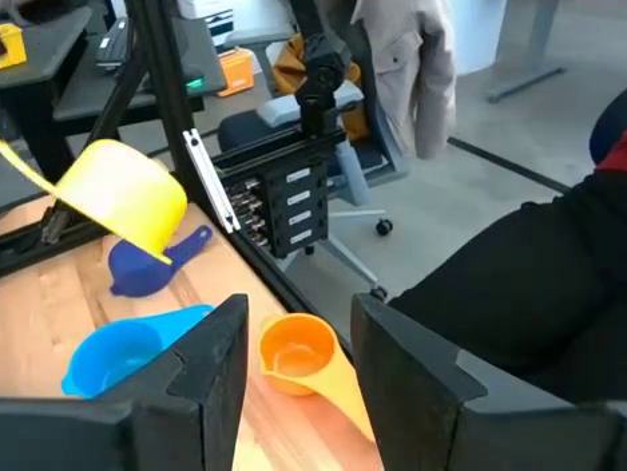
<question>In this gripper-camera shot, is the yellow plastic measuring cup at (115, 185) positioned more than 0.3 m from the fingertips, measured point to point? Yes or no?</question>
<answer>No</answer>
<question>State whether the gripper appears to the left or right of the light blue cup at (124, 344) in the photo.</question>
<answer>right</answer>
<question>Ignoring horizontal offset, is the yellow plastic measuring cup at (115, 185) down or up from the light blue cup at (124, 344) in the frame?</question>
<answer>up</answer>
